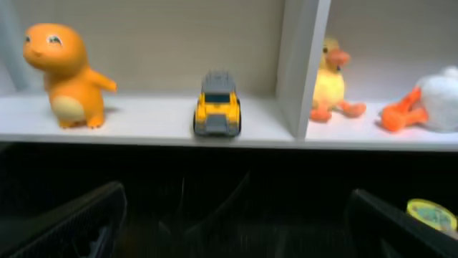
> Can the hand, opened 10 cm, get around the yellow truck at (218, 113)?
yep
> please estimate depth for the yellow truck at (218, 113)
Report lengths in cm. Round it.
around 29 cm
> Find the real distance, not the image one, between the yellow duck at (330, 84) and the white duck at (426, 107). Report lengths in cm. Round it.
around 13 cm
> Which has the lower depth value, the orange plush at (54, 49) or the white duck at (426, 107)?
the orange plush
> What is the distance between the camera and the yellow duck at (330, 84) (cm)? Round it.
around 36 cm
